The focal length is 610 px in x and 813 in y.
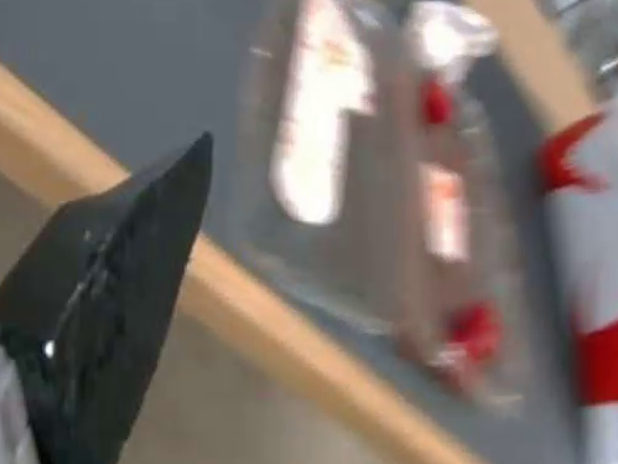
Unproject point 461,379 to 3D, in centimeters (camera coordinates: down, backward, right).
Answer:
(6.7, -36.4, 9.4)

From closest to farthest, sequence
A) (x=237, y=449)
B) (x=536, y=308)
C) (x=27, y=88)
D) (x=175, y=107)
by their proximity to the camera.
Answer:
(x=27, y=88) → (x=175, y=107) → (x=536, y=308) → (x=237, y=449)

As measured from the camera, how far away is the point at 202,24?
321mm

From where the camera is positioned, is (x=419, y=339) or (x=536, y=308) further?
(x=536, y=308)

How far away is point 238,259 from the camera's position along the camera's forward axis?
286 millimetres

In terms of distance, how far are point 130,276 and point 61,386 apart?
0.066 feet

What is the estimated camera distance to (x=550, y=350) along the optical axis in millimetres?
449

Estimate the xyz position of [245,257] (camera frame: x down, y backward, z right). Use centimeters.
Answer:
(0.8, -28.8, -2.8)

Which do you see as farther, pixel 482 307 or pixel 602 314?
pixel 602 314

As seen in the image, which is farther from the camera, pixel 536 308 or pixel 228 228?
pixel 536 308

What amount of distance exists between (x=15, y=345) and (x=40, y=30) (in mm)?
202

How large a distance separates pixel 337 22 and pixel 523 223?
213 millimetres

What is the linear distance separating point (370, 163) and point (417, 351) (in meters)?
0.09

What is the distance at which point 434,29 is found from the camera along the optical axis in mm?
469

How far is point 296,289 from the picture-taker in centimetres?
30.1

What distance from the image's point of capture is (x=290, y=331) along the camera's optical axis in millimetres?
296

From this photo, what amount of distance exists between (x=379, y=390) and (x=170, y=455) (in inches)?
28.02

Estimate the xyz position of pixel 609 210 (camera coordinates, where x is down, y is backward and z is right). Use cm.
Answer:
(-1.4, -49.8, 26.5)

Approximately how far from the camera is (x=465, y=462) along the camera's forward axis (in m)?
0.34

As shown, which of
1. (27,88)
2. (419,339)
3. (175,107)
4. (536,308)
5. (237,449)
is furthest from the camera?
(237,449)

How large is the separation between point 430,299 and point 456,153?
124 millimetres

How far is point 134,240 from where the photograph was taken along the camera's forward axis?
0.333 ft

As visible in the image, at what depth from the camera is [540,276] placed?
481 millimetres
